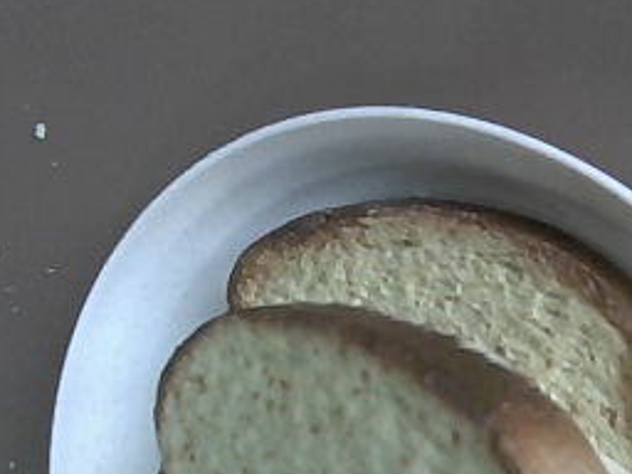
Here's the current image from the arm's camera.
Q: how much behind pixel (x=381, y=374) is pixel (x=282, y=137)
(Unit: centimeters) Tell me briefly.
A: 10.6cm farther.
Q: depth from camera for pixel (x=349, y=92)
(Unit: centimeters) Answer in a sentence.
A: The depth is 26.6cm.
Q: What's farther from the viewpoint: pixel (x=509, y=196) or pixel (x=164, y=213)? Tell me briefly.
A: Farther: pixel (x=164, y=213)
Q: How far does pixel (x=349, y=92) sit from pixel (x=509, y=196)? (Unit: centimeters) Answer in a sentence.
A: I'd say 5.4cm.
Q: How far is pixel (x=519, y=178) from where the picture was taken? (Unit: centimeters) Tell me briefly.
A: Somewhere near 22.2cm.
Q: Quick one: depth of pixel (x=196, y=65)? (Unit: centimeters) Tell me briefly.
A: 29.2cm.
